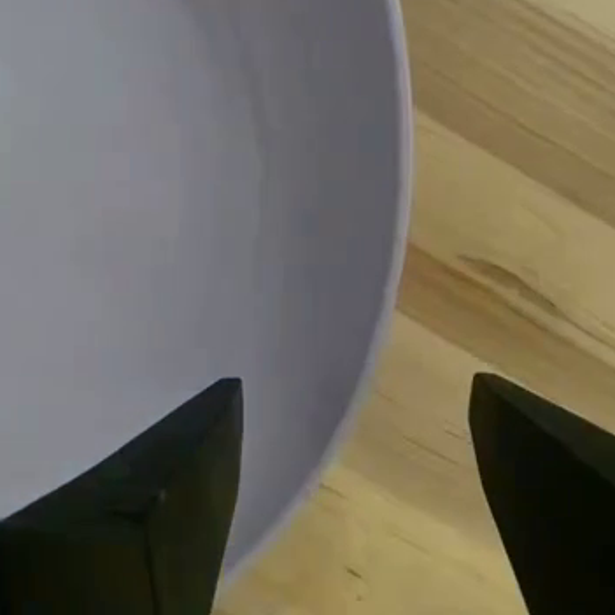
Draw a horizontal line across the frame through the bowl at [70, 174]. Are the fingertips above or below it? Below
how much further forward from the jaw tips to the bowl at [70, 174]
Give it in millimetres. 48 millimetres
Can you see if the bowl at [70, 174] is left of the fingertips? Yes
